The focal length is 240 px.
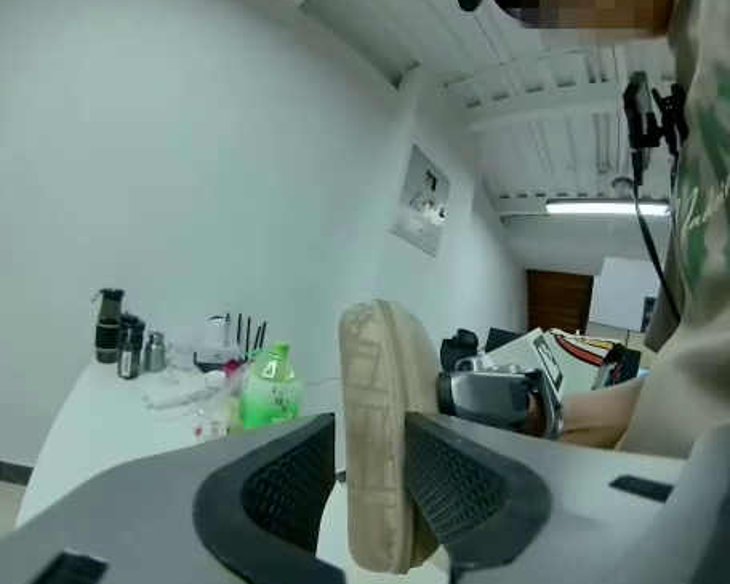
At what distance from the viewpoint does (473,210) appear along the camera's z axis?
2450 mm

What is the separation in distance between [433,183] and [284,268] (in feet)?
3.571

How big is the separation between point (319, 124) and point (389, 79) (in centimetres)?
81.9

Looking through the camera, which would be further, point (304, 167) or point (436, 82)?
point (436, 82)

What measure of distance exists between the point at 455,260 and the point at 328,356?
119.1 cm

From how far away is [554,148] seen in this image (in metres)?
1.676

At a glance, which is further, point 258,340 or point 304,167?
point 304,167

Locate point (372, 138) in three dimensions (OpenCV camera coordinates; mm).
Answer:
(41, -949, 1353)

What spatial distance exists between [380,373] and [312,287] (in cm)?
117.1

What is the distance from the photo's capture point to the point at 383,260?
128.2 cm

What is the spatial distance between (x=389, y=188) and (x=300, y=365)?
1.094 meters

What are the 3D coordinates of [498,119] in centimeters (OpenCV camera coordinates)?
(102.4, -134.9, 150.3)

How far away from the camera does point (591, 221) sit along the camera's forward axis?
2.511 m

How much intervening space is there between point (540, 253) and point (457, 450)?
441.7 cm

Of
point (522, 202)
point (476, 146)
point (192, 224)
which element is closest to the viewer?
point (192, 224)

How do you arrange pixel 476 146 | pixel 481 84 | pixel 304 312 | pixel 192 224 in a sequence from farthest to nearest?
pixel 476 146 → pixel 481 84 → pixel 304 312 → pixel 192 224

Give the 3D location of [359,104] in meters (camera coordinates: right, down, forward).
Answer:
(-0.038, -1.134, 1.258)

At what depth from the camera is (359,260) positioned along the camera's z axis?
1.318 m

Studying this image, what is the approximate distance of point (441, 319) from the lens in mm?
1793

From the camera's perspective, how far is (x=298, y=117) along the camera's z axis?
3.424 ft

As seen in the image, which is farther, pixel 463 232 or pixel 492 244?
pixel 492 244

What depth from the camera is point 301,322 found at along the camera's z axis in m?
1.229

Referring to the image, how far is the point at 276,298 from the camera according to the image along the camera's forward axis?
1.124 metres
